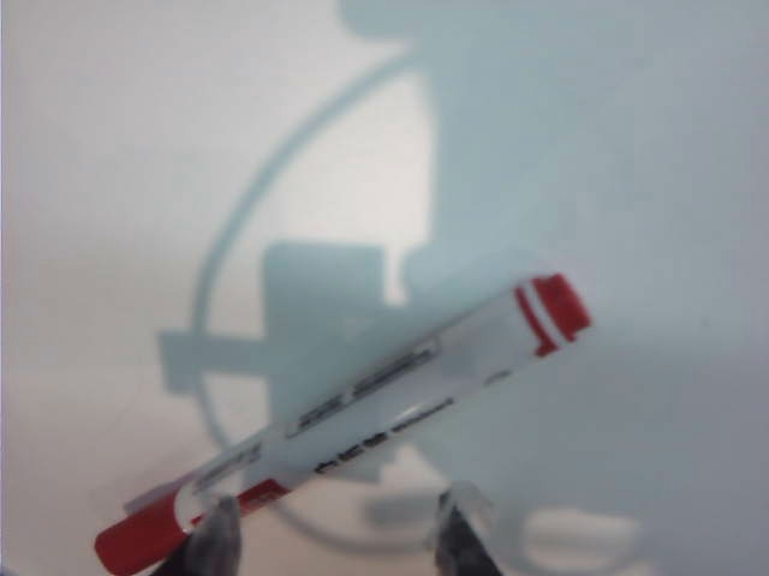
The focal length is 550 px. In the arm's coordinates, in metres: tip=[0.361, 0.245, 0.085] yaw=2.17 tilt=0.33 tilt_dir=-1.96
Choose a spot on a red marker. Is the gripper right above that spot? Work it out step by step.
Red marker: pixel (341, 423)
Going straight down, the gripper lands at: (375, 422)
Error right in the picture ≈ -0.008 m
Error up in the picture ≈ -0.002 m
Picture right, in the arm's axes = (cos(yaw), sin(yaw)) = (cos(2.17), sin(2.17)) = (-0.564, 0.826)
Picture up, in the arm's axes = (-sin(yaw), cos(yaw)) = (-0.826, -0.564)
Move = error right * picture right + error up * picture up = -0.008 * (-0.564, 0.826) + (-0.002) * (-0.826, -0.564) = (0.006, -0.005) m
Goal = tip + move = (0.361, 0.245) + (0.006, -0.005) = (0.367, 0.240) m
Length of the move = sqrt(0.006^2 + (-0.005)^2) = 0.008 m
Lined up (within 0.02 m)? 0.008 < 0.02, so yes
